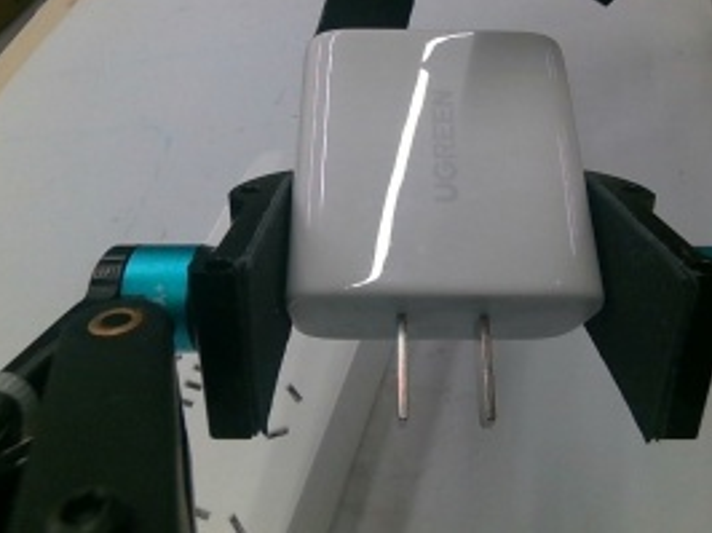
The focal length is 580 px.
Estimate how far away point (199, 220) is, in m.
0.304
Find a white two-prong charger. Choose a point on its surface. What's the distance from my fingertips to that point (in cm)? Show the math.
Where the fingertips would meet: at (432, 250), depth: about 11.4 cm
White two-prong charger: at (437, 178), depth: about 8.3 cm
Ahead = object depth - fingertip depth = 8.3 - 11.4 = -3.1 cm
Right of the fingertips: about -0.2 cm
Down from the fingertips: about -1.2 cm
Straight-line distance = sqrt(ahead^2 + right^2 + down^2) = sqrt((-3.1)^2 + (-0.2)^2 + (-1.2)^2) = 3.3 cm
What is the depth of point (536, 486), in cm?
18.5
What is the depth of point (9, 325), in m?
0.294
